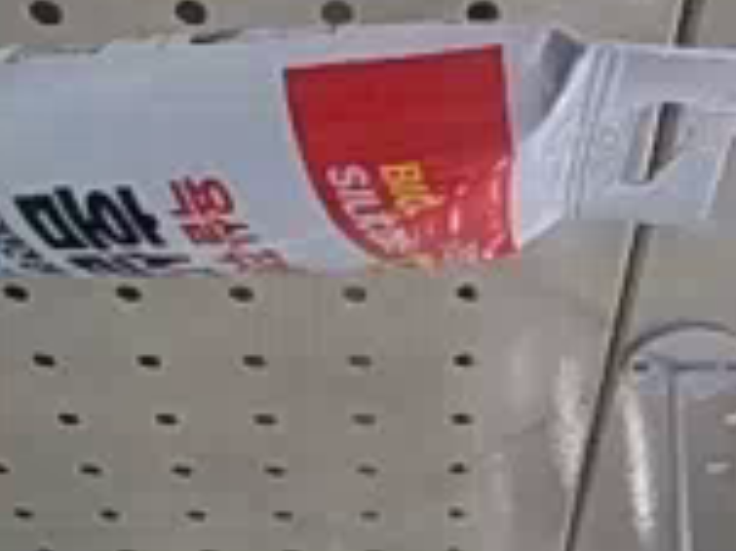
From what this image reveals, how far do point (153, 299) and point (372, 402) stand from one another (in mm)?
72

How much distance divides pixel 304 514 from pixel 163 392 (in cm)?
8.0

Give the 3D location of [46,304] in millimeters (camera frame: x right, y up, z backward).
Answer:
(-83, -7, -281)

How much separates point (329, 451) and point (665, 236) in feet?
0.430

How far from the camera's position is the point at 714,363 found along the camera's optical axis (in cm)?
28.8

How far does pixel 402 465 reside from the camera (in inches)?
13.28

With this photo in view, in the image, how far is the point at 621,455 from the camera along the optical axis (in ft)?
1.083

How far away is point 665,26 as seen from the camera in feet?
0.672

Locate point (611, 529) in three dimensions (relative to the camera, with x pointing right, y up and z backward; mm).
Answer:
(84, -86, -367)

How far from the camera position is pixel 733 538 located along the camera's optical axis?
1.222ft

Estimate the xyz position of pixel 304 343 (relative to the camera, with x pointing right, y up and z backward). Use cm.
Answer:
(-1.7, -1.8, -29.0)

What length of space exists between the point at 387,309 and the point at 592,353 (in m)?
0.059

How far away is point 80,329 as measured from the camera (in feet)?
0.944

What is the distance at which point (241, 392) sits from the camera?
308mm

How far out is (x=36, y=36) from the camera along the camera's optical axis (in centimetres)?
21.5

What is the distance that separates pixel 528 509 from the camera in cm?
35.8
